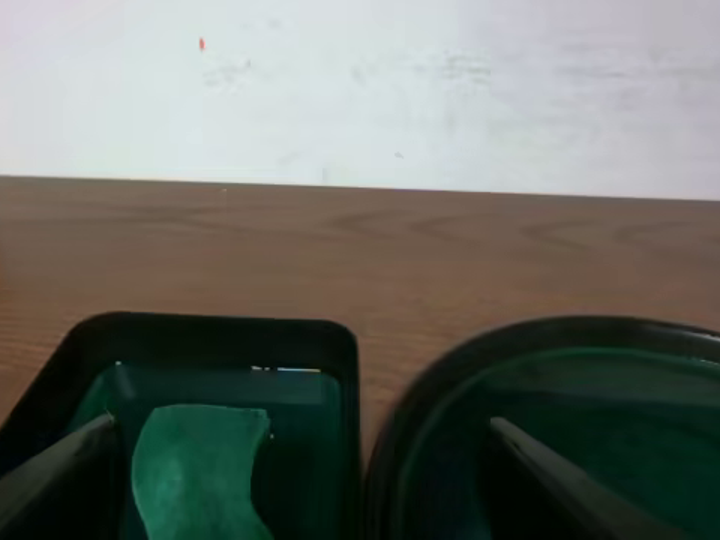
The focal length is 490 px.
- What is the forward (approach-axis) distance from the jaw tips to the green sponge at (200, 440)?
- roughly 118 mm
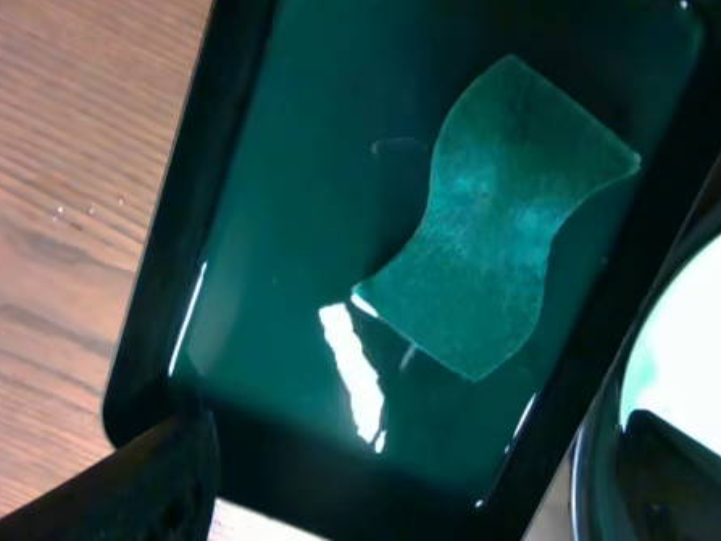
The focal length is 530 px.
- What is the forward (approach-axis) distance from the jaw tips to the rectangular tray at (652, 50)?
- roughly 159 mm
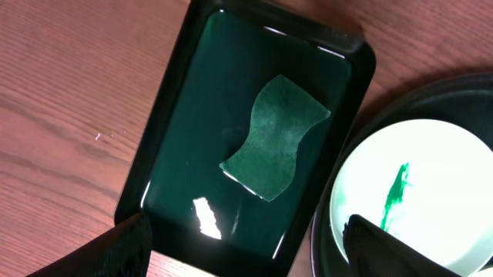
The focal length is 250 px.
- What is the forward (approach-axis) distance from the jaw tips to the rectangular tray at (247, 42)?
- roughly 223 mm
